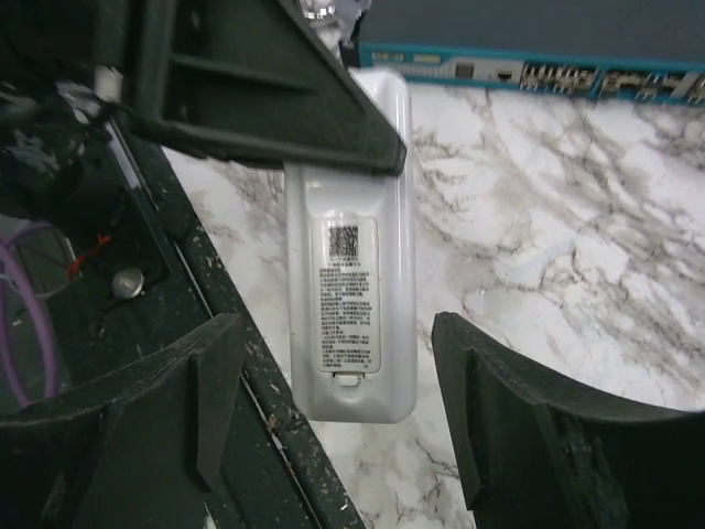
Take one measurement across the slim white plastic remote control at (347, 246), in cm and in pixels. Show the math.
True size ≈ 4.7 cm
Edges: (288, 248), (413, 244)
Size in the image = √((413 - 288)² + (248 - 244)²) = 125 px
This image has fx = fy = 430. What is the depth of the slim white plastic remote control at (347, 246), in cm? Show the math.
Depth = focal length × true size / size in the image = 430 × 4.7 / 125 = 16.2 cm
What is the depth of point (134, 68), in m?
0.141
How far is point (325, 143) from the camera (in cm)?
14.5
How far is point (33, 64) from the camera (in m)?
0.172
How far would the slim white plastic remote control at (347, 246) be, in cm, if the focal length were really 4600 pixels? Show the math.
Depth = focal length × true size / size in the image = 4600 × 4.7 / 125 = 173.0 cm
